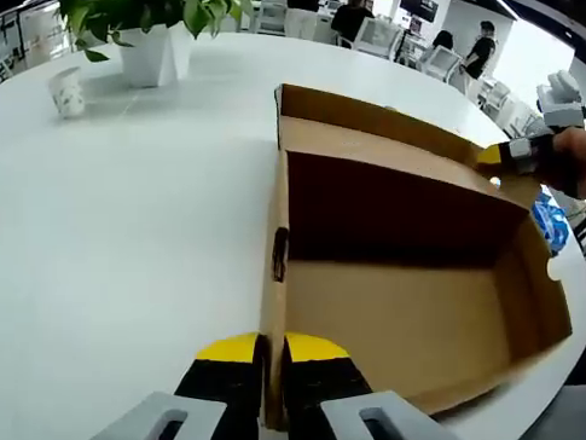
I want to know how far point (197, 335) is from the camera. Use centimeters. Leave out the unit. 16.2
By how much does the camera's distance to point (372, 46) exceed its distance to point (126, 351)? Use centimeters. Leave out the unit. 196.2
How far off is point (421, 46) from whoever took this picture? Use centimeters. Leave out the unit. 234.2
